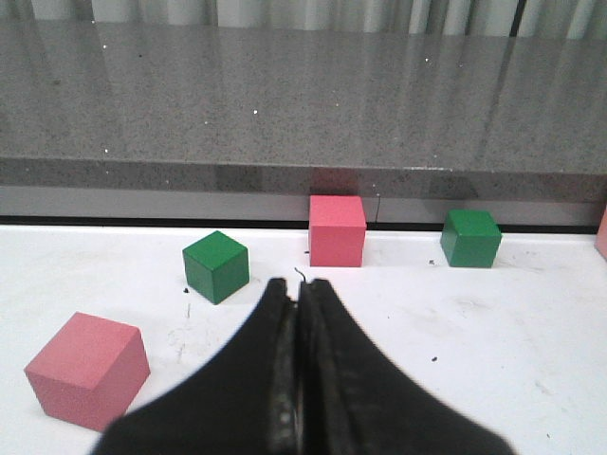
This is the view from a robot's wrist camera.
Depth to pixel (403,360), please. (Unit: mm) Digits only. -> 431
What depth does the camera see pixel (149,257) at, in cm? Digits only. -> 53.7
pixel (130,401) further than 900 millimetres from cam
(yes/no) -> No
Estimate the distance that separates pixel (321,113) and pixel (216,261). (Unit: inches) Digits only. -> 11.5
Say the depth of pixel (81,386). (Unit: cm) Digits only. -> 33.3
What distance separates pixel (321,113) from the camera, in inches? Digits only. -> 26.0
